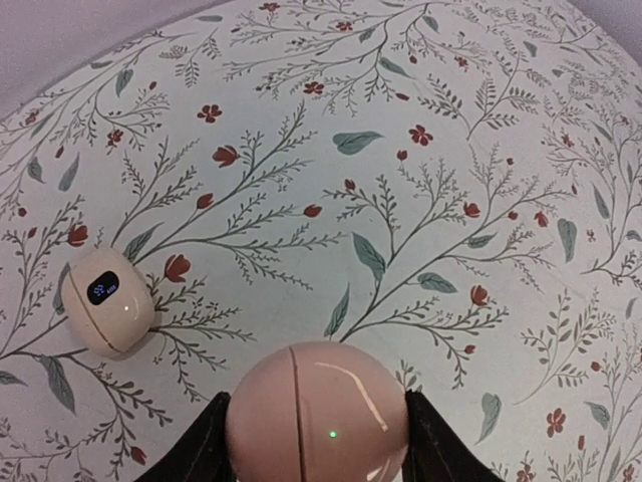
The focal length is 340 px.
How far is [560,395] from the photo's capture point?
0.152 meters

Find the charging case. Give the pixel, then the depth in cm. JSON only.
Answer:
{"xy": [105, 306], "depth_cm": 13.8}

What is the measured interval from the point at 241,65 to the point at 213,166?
0.309ft

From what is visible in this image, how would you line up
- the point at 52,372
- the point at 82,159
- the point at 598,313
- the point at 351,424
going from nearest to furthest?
the point at 351,424 → the point at 52,372 → the point at 598,313 → the point at 82,159

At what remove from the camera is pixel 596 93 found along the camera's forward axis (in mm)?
264

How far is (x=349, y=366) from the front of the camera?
0.269 ft

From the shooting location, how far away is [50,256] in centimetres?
16.8

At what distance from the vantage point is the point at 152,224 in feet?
0.590

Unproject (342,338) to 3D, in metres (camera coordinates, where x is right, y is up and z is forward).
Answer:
(0.012, -0.050, 0.162)

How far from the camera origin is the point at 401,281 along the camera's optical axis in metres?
0.175

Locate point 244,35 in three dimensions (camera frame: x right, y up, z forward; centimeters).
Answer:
(-6.2, 16.8, 24.8)

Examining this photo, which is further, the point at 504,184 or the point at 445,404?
the point at 504,184

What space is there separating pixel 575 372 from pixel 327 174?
0.646ft

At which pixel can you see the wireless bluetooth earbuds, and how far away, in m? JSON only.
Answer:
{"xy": [316, 416], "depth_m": 0.072}

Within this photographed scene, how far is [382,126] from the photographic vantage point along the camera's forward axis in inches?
8.46

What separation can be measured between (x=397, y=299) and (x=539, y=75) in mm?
270

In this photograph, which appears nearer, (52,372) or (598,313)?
(52,372)

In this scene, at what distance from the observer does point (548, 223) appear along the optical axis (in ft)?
0.639

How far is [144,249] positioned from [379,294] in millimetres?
130
